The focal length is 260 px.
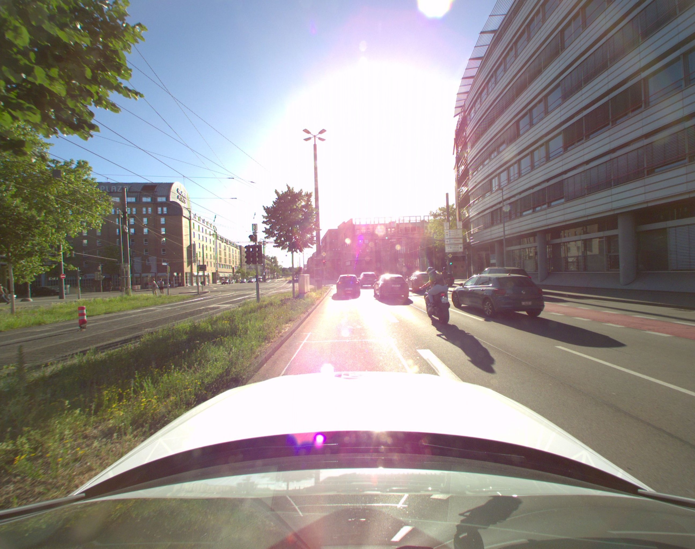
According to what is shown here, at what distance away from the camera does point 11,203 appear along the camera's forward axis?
12.3 meters

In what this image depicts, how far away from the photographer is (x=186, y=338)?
6.60 meters

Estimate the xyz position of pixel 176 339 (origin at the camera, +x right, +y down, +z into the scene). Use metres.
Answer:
(-4.15, 1.55, 6.12)

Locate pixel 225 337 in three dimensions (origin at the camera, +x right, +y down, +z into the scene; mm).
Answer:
(-2843, 1430, 5819)

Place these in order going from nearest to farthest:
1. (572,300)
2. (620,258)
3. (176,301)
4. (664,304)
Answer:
(664,304) < (572,300) < (620,258) < (176,301)

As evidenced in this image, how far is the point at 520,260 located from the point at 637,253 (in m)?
9.72

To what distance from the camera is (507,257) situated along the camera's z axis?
2330 cm

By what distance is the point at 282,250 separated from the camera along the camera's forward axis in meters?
13.6

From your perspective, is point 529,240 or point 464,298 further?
point 529,240

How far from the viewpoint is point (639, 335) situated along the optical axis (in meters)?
6.07

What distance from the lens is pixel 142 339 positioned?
23.4 feet

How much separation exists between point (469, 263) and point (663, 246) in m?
27.3

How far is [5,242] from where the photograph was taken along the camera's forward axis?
40.5ft

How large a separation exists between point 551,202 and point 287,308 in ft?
65.8

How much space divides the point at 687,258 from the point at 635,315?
7.95 meters

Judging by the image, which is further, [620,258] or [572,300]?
[620,258]

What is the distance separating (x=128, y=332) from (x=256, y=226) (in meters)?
7.95

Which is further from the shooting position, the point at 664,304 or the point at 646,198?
the point at 646,198

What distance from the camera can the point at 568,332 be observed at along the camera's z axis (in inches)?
252

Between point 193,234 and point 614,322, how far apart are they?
9127 cm

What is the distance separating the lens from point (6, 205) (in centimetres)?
1230

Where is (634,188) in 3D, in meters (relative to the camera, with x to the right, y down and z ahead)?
(14.37, -4.28, 13.25)

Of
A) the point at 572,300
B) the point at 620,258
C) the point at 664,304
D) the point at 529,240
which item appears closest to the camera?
the point at 664,304
